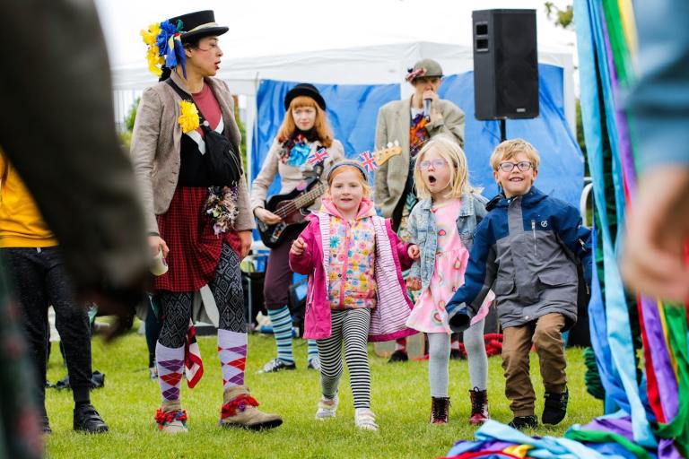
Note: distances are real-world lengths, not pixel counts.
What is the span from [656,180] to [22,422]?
0.78 meters

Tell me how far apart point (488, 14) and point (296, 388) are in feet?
15.2

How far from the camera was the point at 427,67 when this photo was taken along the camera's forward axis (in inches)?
514

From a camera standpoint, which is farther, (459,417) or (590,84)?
(459,417)

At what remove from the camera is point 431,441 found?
7.87 m

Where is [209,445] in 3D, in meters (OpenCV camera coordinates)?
(-0.64, 1.02, 7.86)

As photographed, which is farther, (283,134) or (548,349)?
(283,134)

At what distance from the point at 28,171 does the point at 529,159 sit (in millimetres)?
6848

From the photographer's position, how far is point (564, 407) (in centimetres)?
851

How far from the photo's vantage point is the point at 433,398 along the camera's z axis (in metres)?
8.91

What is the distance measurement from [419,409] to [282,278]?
328cm

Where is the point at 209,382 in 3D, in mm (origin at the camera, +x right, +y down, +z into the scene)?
(-989, 1120, 12134)

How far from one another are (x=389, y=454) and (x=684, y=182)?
18.6ft

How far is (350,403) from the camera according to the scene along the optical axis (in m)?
10.1

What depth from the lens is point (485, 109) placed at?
14.5 meters

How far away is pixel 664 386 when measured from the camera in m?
5.45

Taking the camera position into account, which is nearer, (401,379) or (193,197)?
(193,197)

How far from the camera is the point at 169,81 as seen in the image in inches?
336

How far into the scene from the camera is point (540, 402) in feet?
33.2

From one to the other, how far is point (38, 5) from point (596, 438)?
410cm

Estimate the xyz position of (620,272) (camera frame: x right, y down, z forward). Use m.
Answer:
(0.97, 0.15, 5.84)

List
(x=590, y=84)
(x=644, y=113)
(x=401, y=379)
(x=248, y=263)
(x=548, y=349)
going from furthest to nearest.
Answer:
(x=248, y=263) > (x=401, y=379) > (x=548, y=349) > (x=590, y=84) > (x=644, y=113)

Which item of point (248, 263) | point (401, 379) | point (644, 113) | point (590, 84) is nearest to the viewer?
point (644, 113)
